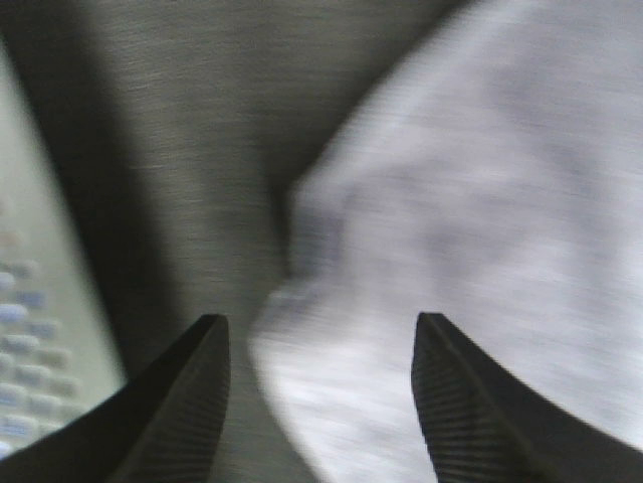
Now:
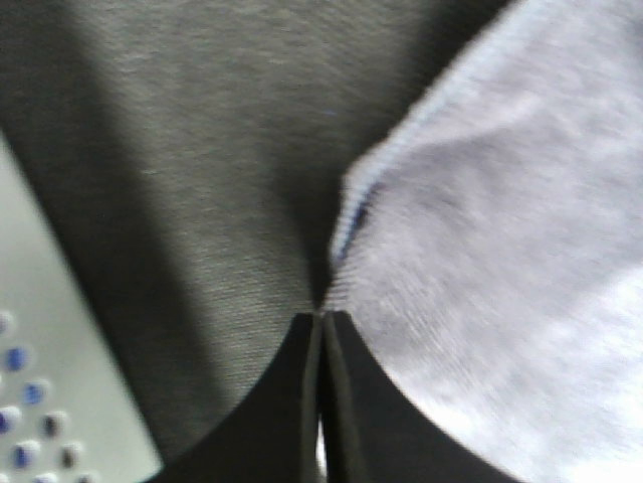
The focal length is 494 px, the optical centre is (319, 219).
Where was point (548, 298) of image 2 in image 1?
[511, 306]
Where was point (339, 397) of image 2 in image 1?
on the gripper
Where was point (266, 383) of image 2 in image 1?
on the gripper
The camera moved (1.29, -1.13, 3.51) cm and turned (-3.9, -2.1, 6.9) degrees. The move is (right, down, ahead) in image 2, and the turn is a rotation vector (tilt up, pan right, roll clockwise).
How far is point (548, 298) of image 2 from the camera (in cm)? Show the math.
Match in image 1: (511, 306)
Lens distortion: small
With the camera's turn undone = (511, 306) rotated by (3.9, 2.1, -6.9) degrees = (538, 248)
Disparity in y = 248 - 298 = -50 px
Pixels from centre = 248 - 219 = 29 px
Depth = (focal length * move down - pixels from centre * move ahead) / disparity = (494 * (-1.13) - 29 * 3.51) / (-50) = (-558.22 - 101.79) / (-50) = -660.01 / (-50) = 13.2 cm
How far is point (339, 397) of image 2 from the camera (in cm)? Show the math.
Match in image 1: it moves with the camera, so can't triangulate
Estimated depth ≈ 8.2 cm
